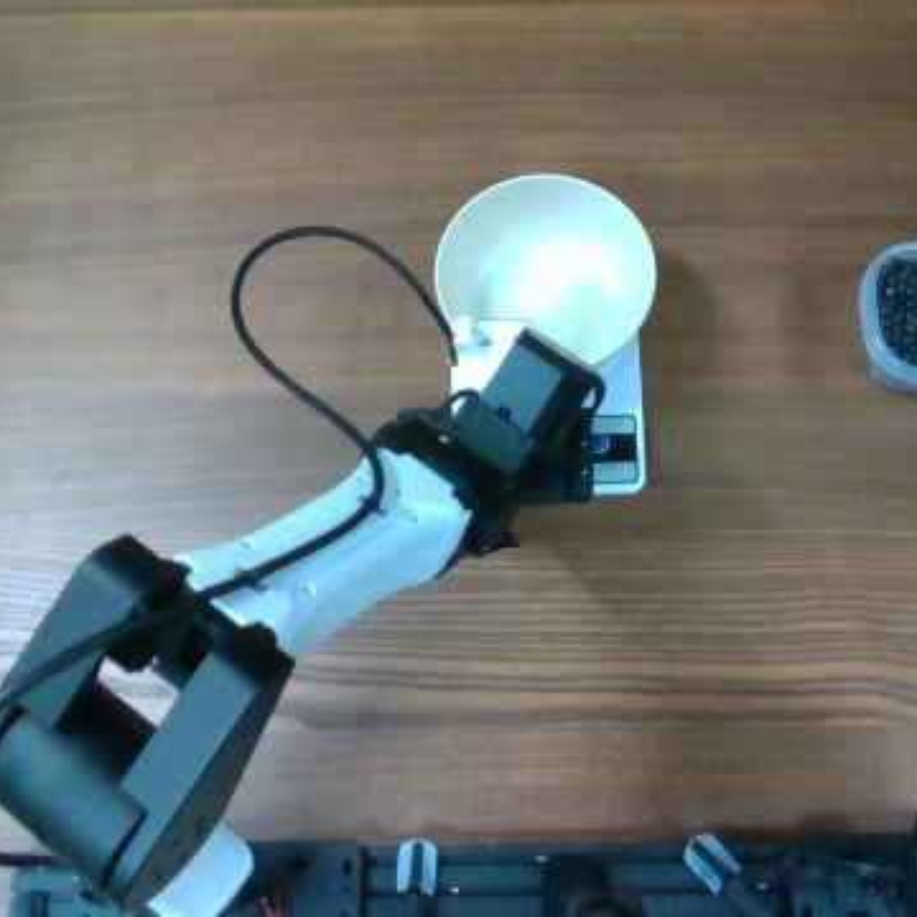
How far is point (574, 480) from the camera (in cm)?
82.8
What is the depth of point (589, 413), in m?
0.825
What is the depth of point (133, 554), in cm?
46.3
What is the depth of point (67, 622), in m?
0.451
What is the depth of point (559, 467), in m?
0.806
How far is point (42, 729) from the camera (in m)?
0.450
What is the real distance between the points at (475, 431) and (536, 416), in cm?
3.8
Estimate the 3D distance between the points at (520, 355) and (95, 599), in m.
0.301
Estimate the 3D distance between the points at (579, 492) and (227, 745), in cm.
43.0
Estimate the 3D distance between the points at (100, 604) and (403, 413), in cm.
39.9
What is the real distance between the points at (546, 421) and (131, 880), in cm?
35.4
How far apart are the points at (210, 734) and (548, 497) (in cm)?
40.6
